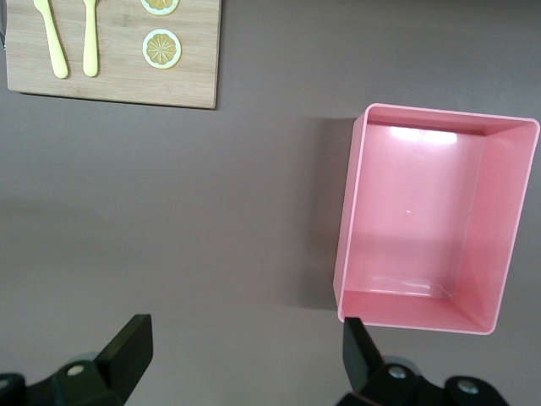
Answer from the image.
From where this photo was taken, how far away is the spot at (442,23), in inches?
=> 20.1 inches.
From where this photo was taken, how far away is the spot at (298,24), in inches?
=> 20.2 inches.
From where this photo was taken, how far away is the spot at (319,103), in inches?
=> 21.0 inches.
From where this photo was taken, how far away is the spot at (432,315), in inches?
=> 20.5 inches.
